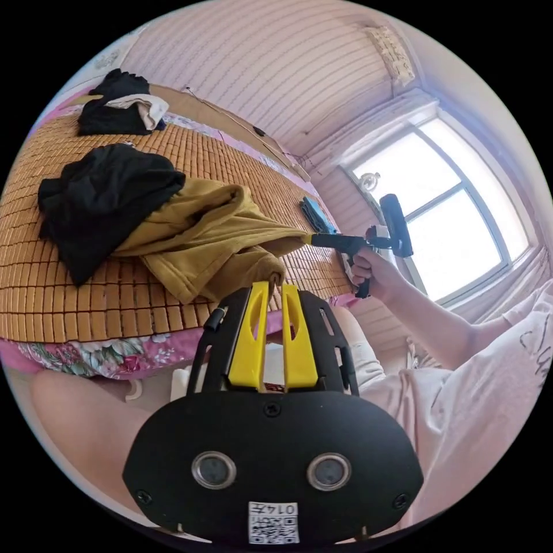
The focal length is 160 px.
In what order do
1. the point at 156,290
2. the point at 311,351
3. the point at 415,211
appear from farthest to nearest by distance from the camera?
1. the point at 415,211
2. the point at 156,290
3. the point at 311,351

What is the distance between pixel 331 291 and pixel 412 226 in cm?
169.9

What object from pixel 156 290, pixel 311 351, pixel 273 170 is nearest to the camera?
pixel 311 351

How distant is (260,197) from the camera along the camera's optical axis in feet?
1.960

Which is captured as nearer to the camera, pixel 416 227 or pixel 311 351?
pixel 311 351

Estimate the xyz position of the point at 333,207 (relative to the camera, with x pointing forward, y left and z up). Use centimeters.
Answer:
(187.7, -69.1, 96.2)

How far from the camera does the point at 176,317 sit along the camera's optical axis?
0.215 meters

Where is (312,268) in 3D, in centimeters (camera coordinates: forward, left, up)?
(63.6, -13.1, 5.5)

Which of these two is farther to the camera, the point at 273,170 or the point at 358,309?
the point at 358,309

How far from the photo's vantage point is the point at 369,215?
1.634 meters

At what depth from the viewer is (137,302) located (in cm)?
17.8

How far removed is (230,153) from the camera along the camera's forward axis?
59.5 cm

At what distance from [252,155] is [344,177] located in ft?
5.006

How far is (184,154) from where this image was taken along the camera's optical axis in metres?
0.380

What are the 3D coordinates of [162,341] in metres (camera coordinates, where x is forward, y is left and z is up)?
(0.186, 0.167, -0.084)

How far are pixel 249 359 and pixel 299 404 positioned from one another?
0.100ft

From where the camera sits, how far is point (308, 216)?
2.847ft

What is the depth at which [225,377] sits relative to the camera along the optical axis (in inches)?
2.40

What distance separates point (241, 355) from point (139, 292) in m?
0.220

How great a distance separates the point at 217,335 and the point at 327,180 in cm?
239.5

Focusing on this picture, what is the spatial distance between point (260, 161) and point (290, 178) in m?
0.308

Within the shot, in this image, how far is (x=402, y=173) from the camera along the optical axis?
1399 millimetres

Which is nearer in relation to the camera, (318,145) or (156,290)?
(156,290)
